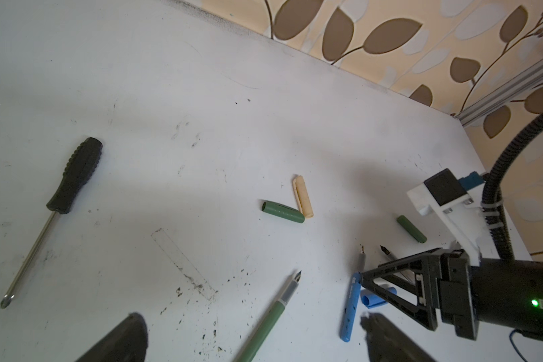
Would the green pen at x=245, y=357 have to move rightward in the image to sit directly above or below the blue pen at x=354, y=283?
yes

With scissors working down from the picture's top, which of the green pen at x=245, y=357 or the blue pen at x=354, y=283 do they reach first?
the blue pen

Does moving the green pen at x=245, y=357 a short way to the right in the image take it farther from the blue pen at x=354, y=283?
no

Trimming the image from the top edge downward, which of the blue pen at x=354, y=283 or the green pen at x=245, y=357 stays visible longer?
the green pen

